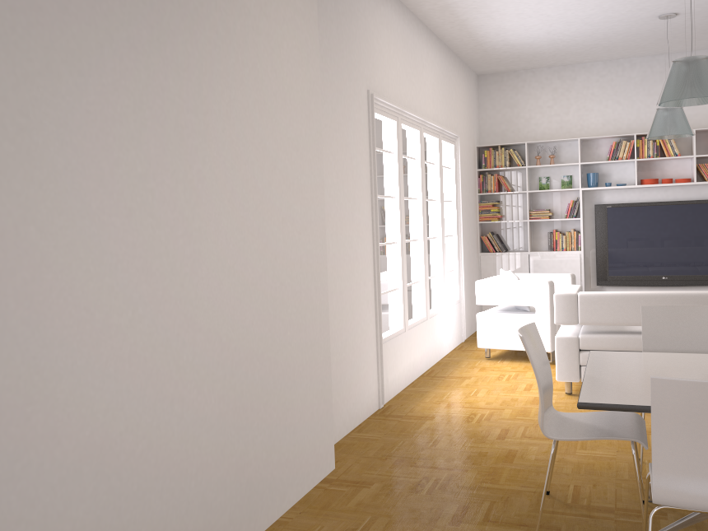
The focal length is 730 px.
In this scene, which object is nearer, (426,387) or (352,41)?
(352,41)

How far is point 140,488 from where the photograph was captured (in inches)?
104

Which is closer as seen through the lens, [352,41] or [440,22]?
[352,41]

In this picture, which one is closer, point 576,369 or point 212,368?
point 212,368

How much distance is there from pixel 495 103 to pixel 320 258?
21.9 ft

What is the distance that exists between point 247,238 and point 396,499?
5.37 feet

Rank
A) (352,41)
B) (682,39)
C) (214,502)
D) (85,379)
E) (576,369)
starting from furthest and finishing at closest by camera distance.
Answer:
(682,39), (576,369), (352,41), (214,502), (85,379)

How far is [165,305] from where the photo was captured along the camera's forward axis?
281 centimetres

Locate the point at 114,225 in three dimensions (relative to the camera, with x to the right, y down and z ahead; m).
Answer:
(-0.84, -0.14, 2.53)

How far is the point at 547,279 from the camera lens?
8.25 meters

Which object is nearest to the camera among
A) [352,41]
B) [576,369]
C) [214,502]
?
[214,502]

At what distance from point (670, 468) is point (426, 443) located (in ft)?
8.07

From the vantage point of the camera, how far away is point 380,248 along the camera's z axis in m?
6.13

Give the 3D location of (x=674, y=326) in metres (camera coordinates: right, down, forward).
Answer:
(1.87, 0.36, 4.35)

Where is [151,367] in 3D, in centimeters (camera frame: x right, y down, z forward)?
(-76, 38, 272)

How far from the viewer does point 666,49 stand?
30.2 ft

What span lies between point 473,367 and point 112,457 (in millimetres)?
5286

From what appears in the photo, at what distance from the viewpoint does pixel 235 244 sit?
10.9ft

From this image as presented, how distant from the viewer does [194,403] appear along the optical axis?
3.00m

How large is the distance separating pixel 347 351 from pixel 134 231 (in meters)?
2.77

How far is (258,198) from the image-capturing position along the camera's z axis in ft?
11.7

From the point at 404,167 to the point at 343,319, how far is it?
2211 millimetres

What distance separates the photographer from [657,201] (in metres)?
9.53
